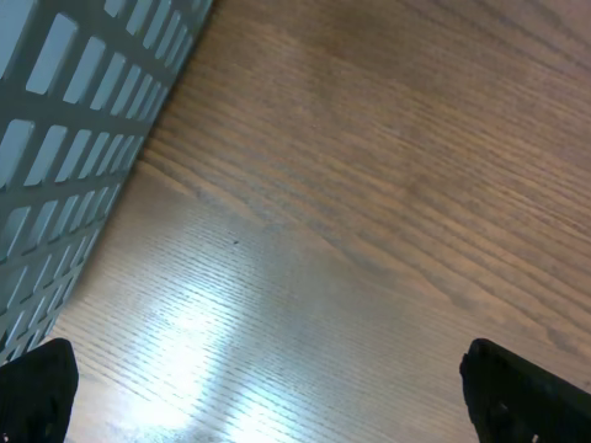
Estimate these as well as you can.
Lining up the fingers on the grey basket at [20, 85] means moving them 75 millimetres left and 57 millimetres up.
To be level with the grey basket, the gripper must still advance 58 millimetres.
